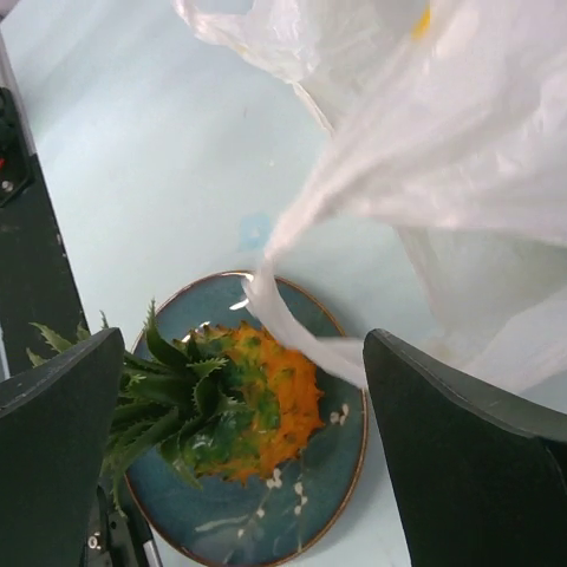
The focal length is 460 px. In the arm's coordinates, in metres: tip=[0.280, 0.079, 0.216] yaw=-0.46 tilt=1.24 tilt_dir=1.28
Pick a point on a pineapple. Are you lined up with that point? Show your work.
Pineapple: at (223, 401)
Where the gripper would land if it went straight down: (374, 384)
Gap right in the picture ≈ -0.051 m
Gap up in the picture ≈ -0.015 m
Picture right, in the arm's axes = (cos(yaw), sin(yaw)) = (cos(-0.46), sin(-0.46)) = (0.896, -0.444)
Picture up, in the arm's axes = (-sin(yaw), cos(yaw)) = (0.444, 0.896)
Move = gap right * picture right + gap up * picture up = -0.051 * (0.896, -0.444) + (-0.015) * (0.444, 0.896) = (-0.052, 0.009) m
Goal = tip + move = (0.280, 0.079) + (-0.052, 0.009) = (0.228, 0.088) m
Distance to move = sqrt((-0.052)^2 + 0.009^2) = 0.053 m
Lined up (within 0.02 m)? 0.053 >= 0.02, so no
